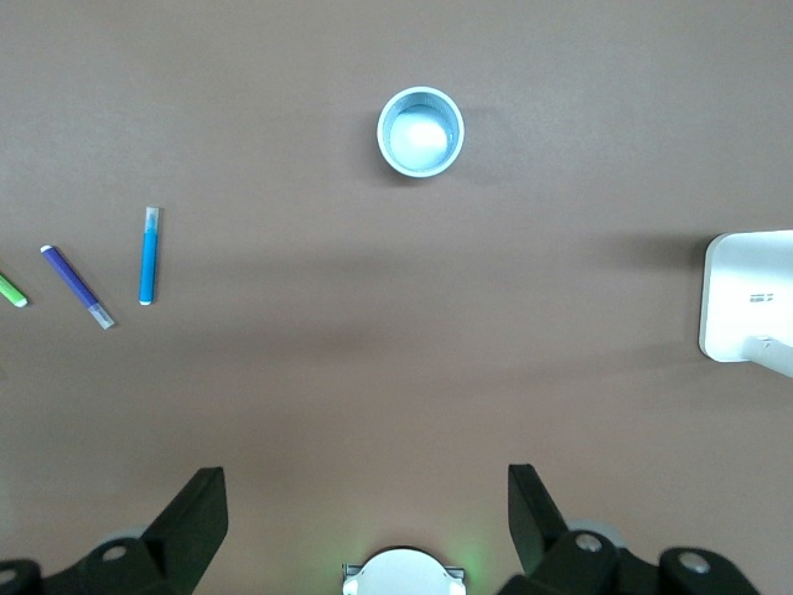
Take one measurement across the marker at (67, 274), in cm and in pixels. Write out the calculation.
True size: about 13.1 cm
Endpoints: (45, 246), (110, 326)
Apparent size = sqrt((110 - 45)^2 + (326 - 246)^2) = 103 px
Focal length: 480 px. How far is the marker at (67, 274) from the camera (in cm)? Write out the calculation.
Distance = focal length * true size / apparent size = 480 * 13.1 / 103 = 61.0 cm
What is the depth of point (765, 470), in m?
0.675
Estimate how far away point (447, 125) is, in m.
0.575
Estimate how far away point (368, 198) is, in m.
0.608
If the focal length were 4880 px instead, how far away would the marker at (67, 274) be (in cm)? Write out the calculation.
Distance = focal length * true size / apparent size = 4880 * 13.1 / 103 = 620.7 cm
